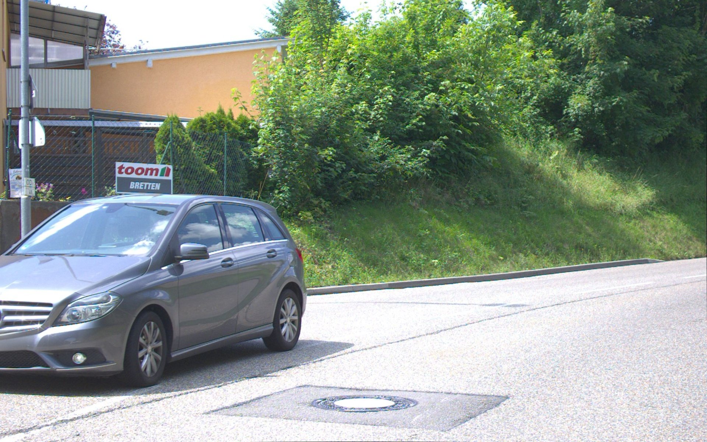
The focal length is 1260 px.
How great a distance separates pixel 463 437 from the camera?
312 inches

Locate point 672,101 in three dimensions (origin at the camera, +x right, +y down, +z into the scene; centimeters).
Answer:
(977, -346, 3831)

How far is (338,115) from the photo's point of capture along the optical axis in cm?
2513

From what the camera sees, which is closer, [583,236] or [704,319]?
[704,319]

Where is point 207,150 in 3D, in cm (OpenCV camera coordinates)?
(-259, -118, 2279)

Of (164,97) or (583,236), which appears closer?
(583,236)

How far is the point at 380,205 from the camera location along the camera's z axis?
25.6 metres

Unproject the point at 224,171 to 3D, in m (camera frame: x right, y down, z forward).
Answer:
(-2.24, -0.79, 22.33)

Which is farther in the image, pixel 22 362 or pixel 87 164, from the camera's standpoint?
pixel 87 164

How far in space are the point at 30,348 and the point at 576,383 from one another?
4.38 meters

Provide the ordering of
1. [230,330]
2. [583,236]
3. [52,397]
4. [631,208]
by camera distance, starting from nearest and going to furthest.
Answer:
1. [52,397]
2. [230,330]
3. [583,236]
4. [631,208]

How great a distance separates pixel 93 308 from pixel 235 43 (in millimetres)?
24892

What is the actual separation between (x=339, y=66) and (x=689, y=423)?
57.0 ft

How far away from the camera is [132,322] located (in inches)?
391

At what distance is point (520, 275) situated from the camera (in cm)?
2456

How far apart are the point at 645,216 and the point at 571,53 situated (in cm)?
604

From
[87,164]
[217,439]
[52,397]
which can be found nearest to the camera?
[217,439]

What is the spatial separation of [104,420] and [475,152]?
21.1 m

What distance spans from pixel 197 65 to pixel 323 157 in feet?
37.3

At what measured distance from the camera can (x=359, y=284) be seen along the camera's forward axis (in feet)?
68.4

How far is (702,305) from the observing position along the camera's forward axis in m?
17.1

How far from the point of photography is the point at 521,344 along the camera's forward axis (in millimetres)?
13063

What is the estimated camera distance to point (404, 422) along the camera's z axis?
8.52 meters
